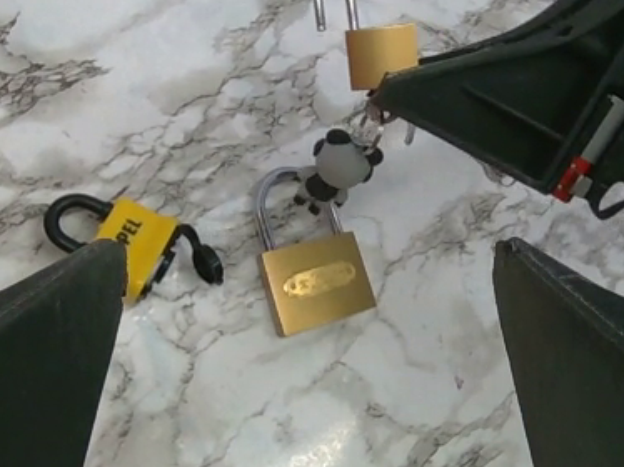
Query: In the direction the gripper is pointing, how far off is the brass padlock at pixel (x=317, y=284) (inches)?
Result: 4.6 in.
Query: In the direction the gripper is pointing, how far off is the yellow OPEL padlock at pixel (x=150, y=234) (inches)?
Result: 4.4 in.
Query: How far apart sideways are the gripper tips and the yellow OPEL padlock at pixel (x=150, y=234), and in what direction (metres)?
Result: Left 0.090 m.
